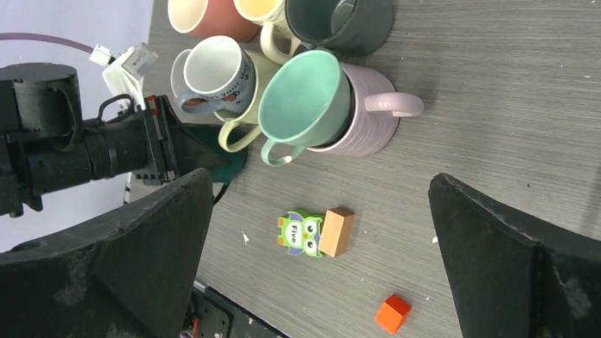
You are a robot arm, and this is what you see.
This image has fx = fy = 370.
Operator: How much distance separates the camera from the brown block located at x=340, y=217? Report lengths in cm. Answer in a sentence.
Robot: The brown block located at x=340, y=217 has a depth from the camera of 42.1 centimeters.
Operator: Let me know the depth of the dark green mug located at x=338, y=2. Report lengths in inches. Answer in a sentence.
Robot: In camera coordinates, the dark green mug located at x=338, y=2 has a depth of 17.3 inches.
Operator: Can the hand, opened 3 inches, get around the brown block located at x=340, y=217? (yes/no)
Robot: yes
